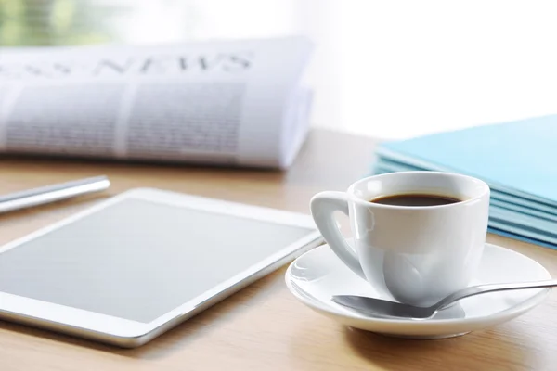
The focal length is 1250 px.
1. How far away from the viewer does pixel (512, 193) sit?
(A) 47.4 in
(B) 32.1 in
B
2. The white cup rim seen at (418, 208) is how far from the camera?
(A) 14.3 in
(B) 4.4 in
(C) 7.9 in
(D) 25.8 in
D
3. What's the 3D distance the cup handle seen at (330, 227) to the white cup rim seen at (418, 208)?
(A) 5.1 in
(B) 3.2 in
B
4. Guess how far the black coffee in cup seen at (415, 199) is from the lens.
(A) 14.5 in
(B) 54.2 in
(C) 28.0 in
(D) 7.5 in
C
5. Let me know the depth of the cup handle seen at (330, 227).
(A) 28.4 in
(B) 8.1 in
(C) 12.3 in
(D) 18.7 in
A
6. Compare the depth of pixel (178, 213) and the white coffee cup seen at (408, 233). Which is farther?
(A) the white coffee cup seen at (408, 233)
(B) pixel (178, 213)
B
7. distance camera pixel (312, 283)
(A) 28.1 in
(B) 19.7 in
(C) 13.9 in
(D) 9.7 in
A
